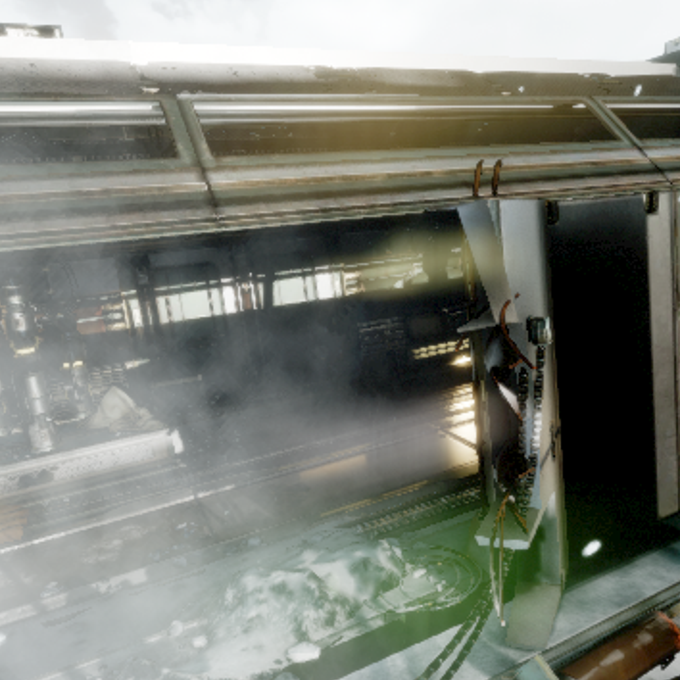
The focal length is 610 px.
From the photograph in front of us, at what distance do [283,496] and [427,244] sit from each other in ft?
23.3

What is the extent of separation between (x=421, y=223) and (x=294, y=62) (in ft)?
22.7

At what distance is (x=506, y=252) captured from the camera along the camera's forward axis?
298 centimetres

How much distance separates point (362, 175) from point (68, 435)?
7.96 metres

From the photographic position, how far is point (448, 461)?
7971 millimetres

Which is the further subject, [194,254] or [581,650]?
[194,254]

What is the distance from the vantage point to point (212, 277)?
11.6m

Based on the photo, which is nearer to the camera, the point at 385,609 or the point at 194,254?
the point at 385,609

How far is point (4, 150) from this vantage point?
7.45 metres

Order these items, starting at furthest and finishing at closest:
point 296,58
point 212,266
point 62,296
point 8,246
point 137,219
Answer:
point 212,266 > point 62,296 > point 296,58 > point 137,219 > point 8,246

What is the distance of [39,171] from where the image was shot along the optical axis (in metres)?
3.49

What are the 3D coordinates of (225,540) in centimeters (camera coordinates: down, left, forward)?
(211, 116, 667)

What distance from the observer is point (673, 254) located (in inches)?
180

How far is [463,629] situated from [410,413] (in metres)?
6.75

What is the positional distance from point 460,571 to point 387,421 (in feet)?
17.8

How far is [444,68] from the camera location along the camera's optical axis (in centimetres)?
696

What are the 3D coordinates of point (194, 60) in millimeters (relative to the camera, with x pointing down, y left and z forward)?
(-2651, 1333, 6031)

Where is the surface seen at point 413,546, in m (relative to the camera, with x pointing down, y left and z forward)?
(1.71, -0.63, 5.06)

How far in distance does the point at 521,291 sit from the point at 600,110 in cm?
298

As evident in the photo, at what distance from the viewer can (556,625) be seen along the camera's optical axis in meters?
3.84

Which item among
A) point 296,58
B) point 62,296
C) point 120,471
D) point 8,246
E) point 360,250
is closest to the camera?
point 8,246

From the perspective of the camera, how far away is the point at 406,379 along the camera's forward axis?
36.4 feet

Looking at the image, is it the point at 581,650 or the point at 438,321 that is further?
the point at 438,321
